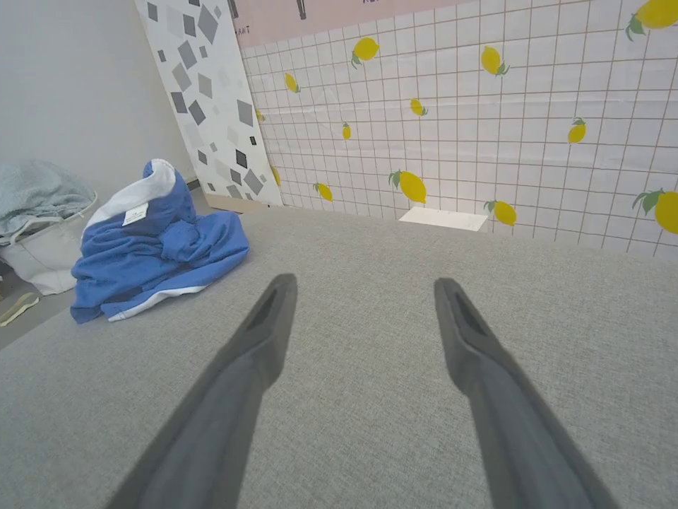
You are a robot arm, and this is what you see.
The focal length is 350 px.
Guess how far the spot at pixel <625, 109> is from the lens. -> 60.7 centimetres.
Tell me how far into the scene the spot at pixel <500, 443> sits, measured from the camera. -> 6.3 centimetres.
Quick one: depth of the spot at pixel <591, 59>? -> 60.4 centimetres.
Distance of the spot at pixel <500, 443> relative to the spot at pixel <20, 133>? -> 198.5 centimetres.
